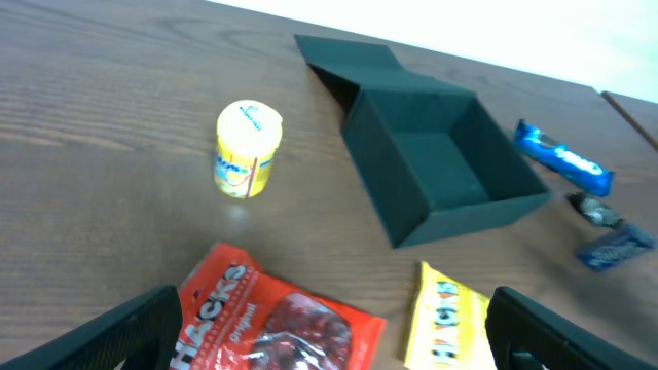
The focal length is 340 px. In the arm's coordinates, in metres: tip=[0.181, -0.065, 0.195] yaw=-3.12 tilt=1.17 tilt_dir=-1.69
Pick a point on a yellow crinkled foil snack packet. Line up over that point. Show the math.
Yellow crinkled foil snack packet: at (448, 342)
Spot straight below the gripper: below the image
Gap right in the image ≈ 0.175 m
Gap up in the image ≈ 0.047 m
Image right, in the arm's axes = (cos(yaw), sin(yaw)) = (cos(-3.12), sin(-3.12)) = (-1.000, -0.022)
Image up, in the arm's axes = (-sin(yaw), cos(yaw)) = (0.022, -1.000)
Move = gap right · image right + gap up · image up = 0.175 · (-1.000, -0.022) + 0.047 · (0.022, -1.000) = (-0.174, -0.051) m
New position = tip + move = (0.181, -0.065) + (-0.174, -0.051) = (0.007, -0.116) m
Distance to move = √((-0.174)² + (-0.051)²) = 0.181 m
Lined up already (within 0.02 m)? 0.181 ≥ 0.02, so no
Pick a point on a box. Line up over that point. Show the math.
Box: at (453, 185)
Spot straight below the gripper: below the image
Gap right in the image ≈ 0.249 m
Gap up in the image ≈ 0.266 m
Image right, in the arm's axes = (cos(yaw), sin(yaw)) = (cos(-3.12), sin(-3.12)) = (-1.000, -0.022)
Image up, in the arm's axes = (-sin(yaw), cos(yaw)) = (0.022, -1.000)
Move = gap right · image right + gap up · image up = 0.249 · (-1.000, -0.022) + 0.266 · (0.022, -1.000) = (-0.243, -0.271) m
New position = tip + move = (0.181, -0.065) + (-0.243, -0.271) = (-0.062, -0.336) m
Distance to move = √((-0.243)² + (-0.271)²) = 0.364 m
Lined up already (within 0.02 m)? 0.364 ≥ 0.02, so no
